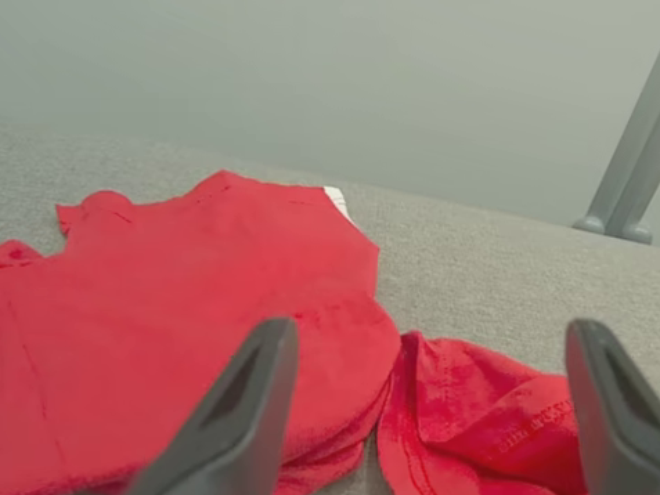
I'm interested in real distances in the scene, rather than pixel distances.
measured distance the point at x=291, y=75 to the point at x=7, y=91	0.299 m
line length the point at x=305, y=132 to the point at x=657, y=162	0.399 m
depth to the point at x=7, y=91	0.758 m
viewer distance to the point at x=657, y=162	0.743 m
depth at the point at x=305, y=132	0.754 m
